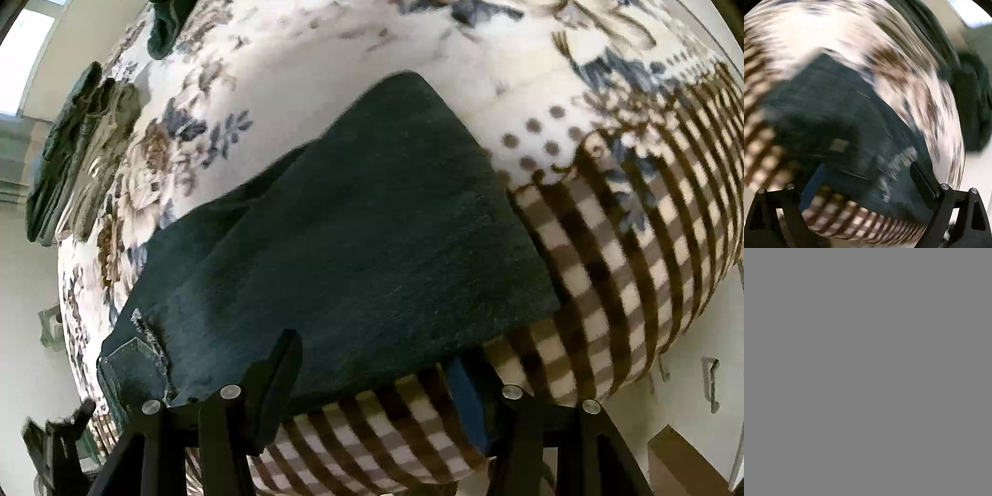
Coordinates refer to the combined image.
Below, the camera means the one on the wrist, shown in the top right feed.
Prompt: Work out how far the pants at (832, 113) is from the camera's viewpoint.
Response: Roughly 17.4cm.

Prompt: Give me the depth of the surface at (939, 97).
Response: Roughly 46.9cm.

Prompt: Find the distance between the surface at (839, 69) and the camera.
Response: Roughly 19.5cm.

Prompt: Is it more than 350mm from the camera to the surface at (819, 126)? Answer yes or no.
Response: No.

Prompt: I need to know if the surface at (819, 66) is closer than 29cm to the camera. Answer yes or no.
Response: Yes.

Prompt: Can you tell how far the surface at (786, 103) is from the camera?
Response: Roughly 13.6cm.

